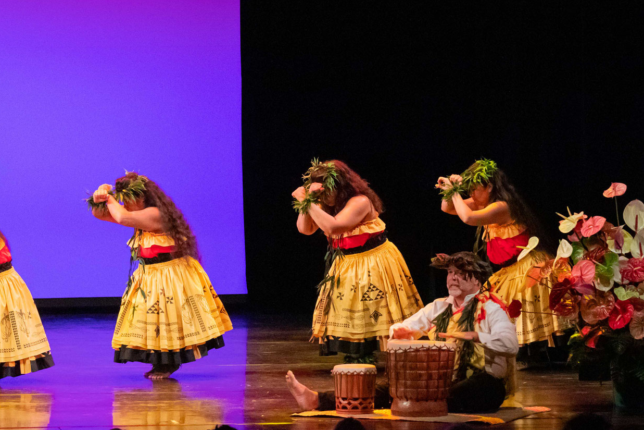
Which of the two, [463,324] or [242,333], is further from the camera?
[242,333]

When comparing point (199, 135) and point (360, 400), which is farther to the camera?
point (199, 135)

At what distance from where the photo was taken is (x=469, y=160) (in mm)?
17760

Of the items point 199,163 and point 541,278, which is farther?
point 199,163

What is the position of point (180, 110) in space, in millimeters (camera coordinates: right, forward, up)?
(-1144, 18157, 849)

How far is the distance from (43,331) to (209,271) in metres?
6.92

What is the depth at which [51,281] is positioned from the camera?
1823 centimetres

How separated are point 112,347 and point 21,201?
201 inches

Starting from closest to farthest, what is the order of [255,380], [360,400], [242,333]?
[360,400], [255,380], [242,333]

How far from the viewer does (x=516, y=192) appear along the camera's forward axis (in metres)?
12.2

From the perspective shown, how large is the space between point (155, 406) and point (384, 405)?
1039mm

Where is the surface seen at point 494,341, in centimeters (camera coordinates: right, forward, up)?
(69, 900, -51)

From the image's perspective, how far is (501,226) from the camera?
12288 millimetres

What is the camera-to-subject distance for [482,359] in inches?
366

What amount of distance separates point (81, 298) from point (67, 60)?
6.57ft

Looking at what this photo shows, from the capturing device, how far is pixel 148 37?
1816 centimetres

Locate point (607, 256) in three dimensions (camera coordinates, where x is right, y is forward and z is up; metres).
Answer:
(1.13, 8.94, -0.16)

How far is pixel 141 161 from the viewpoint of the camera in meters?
18.0

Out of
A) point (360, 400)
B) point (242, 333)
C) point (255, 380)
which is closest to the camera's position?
point (360, 400)

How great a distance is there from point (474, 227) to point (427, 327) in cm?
876

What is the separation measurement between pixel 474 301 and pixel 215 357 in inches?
182

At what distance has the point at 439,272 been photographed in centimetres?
1748

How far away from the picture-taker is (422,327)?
942cm
